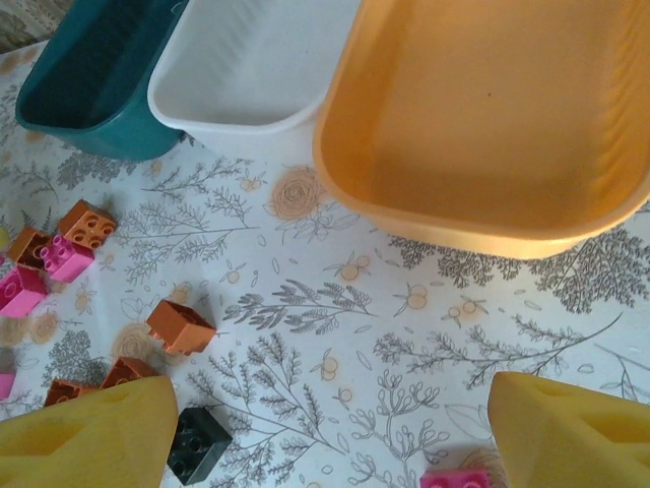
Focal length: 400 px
pixel (x=378, y=472) depth:
22cm
spatial distance pixel (x=609, y=137) to the orange tray at (x=488, y=122):
7cm
line length pixel (x=572, y=404) to pixel (x=463, y=281):
17cm
farthest of pixel (x=463, y=281) and pixel (x=572, y=404):
Pixel (x=463, y=281)
